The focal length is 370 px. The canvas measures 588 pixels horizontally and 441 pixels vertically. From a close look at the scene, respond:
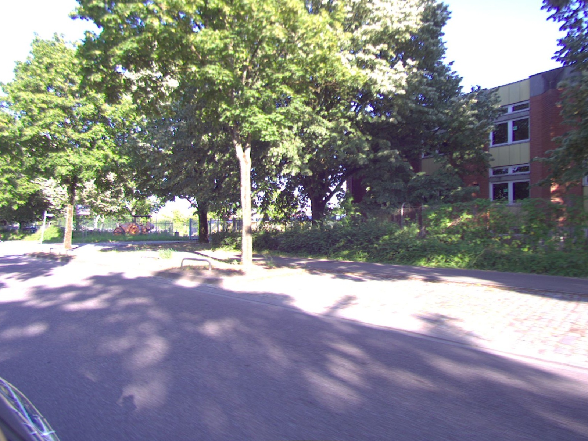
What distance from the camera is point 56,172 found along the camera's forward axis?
72.5 feet

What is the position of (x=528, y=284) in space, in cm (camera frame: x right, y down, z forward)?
(548, 146, 834)

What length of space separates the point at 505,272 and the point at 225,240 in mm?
14226

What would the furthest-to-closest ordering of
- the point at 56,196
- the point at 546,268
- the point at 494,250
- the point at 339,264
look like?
the point at 56,196
the point at 339,264
the point at 494,250
the point at 546,268

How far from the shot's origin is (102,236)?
1637 inches

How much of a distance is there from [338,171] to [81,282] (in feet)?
39.2

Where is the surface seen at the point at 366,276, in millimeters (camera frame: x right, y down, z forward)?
(2173, 1617, 10834)

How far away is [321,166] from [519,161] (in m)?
12.9

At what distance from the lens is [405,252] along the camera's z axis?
12.9 meters

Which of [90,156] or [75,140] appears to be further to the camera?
[75,140]

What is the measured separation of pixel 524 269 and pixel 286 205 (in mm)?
17409

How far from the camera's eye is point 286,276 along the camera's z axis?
10873 mm

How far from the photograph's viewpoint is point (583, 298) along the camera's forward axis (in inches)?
282

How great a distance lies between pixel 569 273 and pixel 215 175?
13.8m

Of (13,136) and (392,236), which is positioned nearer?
(392,236)

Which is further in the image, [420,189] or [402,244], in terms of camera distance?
[420,189]

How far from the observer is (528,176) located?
2062cm

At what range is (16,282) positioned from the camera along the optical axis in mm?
10518

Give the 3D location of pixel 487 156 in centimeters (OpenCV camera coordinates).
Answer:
(1002, -321, 1861)

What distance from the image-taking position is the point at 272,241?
18581 mm

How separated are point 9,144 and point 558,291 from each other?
27441mm

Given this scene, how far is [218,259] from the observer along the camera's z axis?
15973 millimetres

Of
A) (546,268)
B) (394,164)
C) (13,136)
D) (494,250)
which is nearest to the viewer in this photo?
(546,268)
